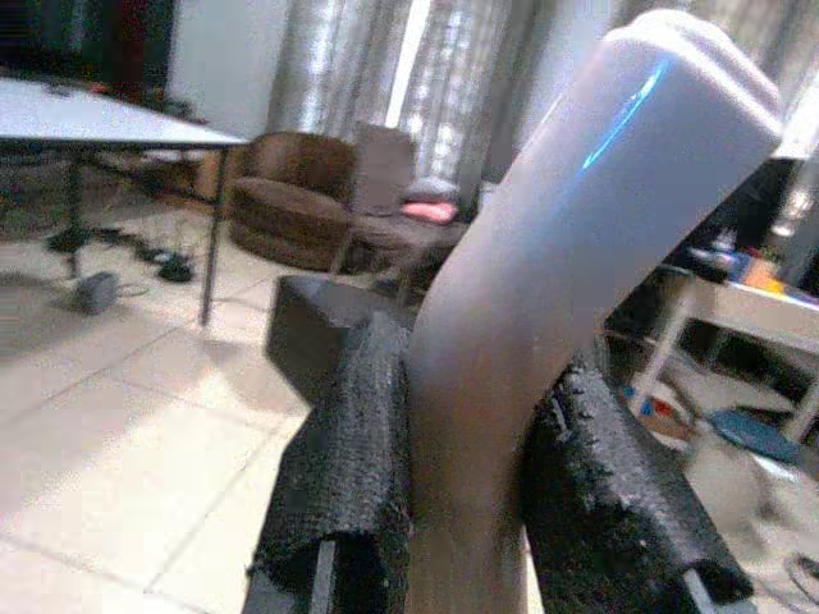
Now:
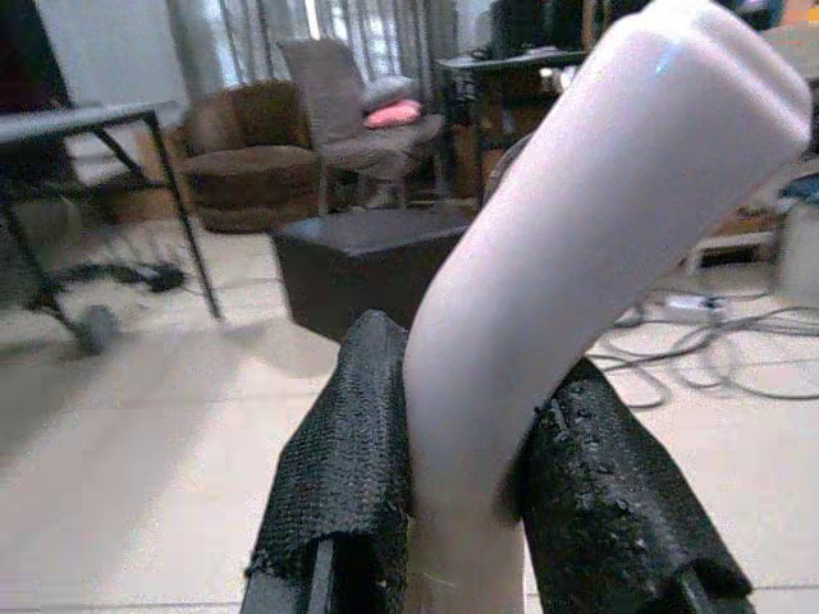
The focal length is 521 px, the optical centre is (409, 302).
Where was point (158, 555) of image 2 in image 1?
[62, 511]
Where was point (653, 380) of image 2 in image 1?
hidden
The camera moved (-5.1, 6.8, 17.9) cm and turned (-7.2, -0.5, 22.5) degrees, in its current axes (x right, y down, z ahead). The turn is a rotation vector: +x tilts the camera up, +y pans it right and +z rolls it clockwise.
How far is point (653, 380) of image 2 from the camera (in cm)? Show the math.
Same point in image 1: hidden, so can't triangulate
Depth by eye ≈ 107.5 cm
